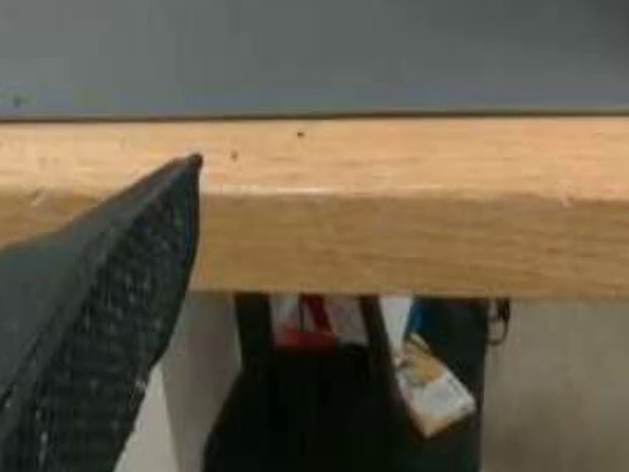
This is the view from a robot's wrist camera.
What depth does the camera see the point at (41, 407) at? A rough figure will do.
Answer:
0.08m
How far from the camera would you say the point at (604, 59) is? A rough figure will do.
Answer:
0.24m
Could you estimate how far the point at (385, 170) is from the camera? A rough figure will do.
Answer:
0.20m
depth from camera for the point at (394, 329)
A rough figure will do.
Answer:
1.33m
